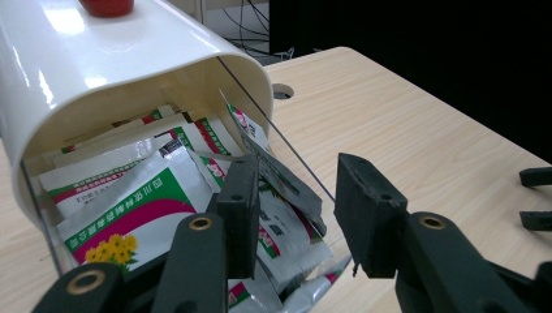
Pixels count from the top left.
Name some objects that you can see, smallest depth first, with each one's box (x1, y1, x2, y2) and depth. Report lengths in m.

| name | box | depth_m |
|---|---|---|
| white plastic container | [0, 0, 336, 275] | 0.110 |
| seed packet | [281, 256, 352, 313] | 0.115 |
| seed packet | [228, 263, 283, 313] | 0.116 |
| seed packet | [57, 140, 212, 273] | 0.121 |
| seed packet | [189, 150, 234, 193] | 0.135 |
| seed packet | [258, 181, 332, 295] | 0.138 |
| seed packet | [39, 136, 171, 219] | 0.142 |

